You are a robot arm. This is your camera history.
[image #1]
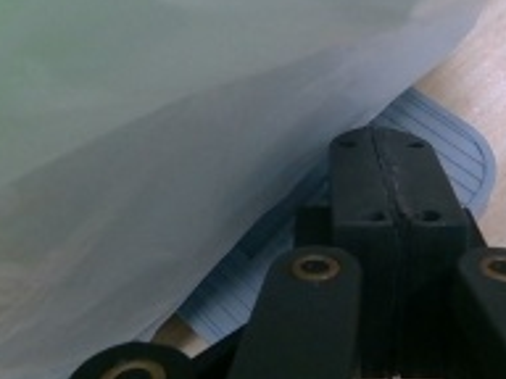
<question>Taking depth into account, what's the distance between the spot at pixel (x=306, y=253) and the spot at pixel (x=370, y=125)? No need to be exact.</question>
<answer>4 centimeters</answer>
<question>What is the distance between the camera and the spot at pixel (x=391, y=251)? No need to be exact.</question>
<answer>8 centimeters</answer>
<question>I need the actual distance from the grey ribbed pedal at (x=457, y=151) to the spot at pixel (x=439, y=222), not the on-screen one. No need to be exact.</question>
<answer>5 centimeters</answer>
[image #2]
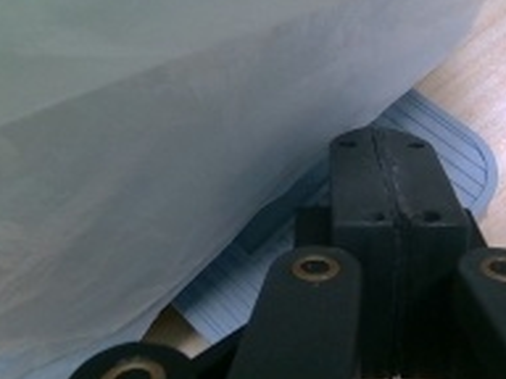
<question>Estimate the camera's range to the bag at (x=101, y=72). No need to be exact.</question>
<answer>6 centimeters</answer>
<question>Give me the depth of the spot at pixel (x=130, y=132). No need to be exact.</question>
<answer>7 centimeters</answer>
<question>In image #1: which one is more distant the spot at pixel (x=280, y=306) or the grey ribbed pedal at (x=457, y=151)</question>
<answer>The grey ribbed pedal at (x=457, y=151)</answer>
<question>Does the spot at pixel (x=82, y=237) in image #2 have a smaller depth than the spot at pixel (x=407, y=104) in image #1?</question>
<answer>Yes</answer>
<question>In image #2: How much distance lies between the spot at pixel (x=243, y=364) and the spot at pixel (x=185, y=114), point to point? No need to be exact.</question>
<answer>3 centimeters</answer>
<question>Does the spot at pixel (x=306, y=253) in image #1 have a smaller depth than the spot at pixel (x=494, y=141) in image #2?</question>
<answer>Yes</answer>
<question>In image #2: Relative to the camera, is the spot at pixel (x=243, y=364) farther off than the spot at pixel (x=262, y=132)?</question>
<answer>No</answer>
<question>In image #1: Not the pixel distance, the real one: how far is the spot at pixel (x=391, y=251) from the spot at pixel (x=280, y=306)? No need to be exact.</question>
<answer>2 centimeters</answer>
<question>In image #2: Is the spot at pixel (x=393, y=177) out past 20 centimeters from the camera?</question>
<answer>No</answer>
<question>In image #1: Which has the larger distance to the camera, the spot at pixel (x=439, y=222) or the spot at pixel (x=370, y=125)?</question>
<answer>The spot at pixel (x=370, y=125)</answer>
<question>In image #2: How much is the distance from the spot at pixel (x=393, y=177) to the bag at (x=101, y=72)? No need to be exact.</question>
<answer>5 centimeters</answer>
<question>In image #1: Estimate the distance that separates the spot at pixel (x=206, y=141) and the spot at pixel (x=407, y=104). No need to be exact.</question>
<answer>5 centimeters</answer>
